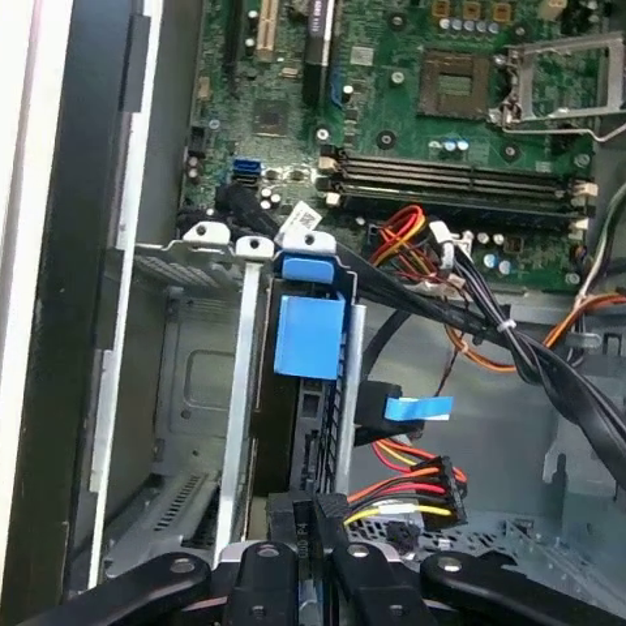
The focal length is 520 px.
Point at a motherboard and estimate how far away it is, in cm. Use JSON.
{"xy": [359, 110], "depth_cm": 31.5}
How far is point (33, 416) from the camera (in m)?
0.156
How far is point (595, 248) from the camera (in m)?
0.311
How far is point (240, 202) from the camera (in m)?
0.259
